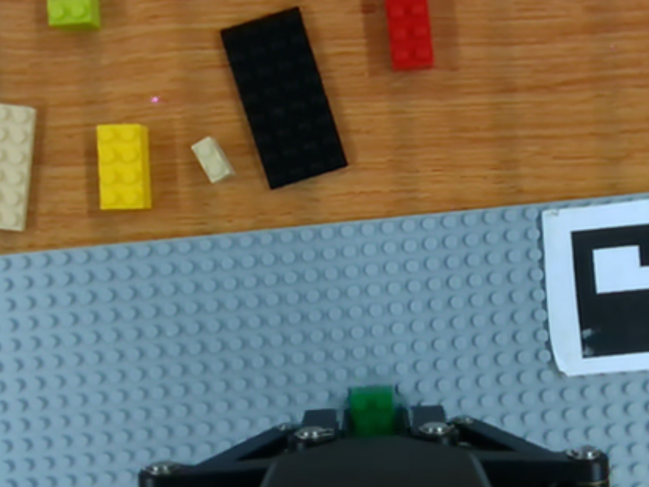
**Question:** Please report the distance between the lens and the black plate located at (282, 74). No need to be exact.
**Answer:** 0.28 m

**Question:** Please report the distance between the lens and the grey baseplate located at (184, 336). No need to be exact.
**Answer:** 0.29 m

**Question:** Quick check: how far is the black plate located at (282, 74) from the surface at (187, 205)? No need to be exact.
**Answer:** 0.06 m

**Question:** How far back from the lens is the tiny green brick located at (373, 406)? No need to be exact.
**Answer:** 0.27 m

